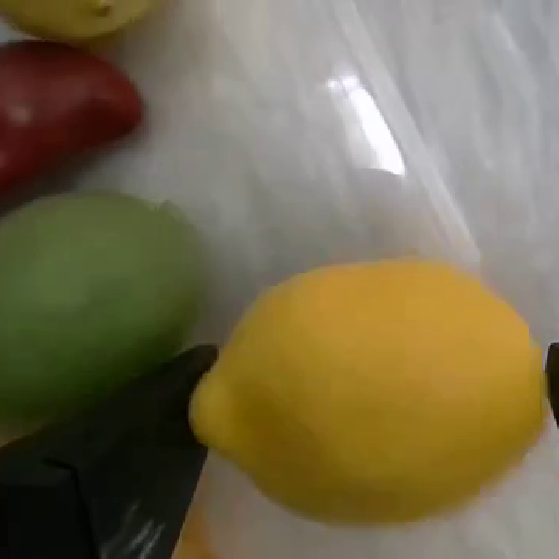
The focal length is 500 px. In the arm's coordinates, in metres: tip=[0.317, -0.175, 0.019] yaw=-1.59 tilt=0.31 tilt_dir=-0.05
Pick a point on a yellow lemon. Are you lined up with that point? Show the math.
Yellow lemon: pixel (368, 387)
Going straight down, the gripper lands at: (376, 367)
Error right in the picture ~ -0.004 m
Error up in the picture ~ 0.001 m
Picture right, in the arm's axes = (cos(yaw), sin(yaw)) = (cos(-1.59), sin(-1.59)) = (-0.019, -1.000)
Picture up, in the arm's axes = (-sin(yaw), cos(yaw)) = (1.000, -0.019)
Move = error right * picture right + error up * picture up = -0.004 * (-0.019, -1.000) + 0.001 * (1.000, -0.019) = (0.001, 0.004) m
Goal = tip + move = (0.317, -0.175) + (0.001, 0.004) = (0.318, -0.171) m
Distance to move = sqrt(0.001**2 + 0.004**2) = 0.004 m
Lined up (within 0.02 m)? 0.004 < 0.02, so yes
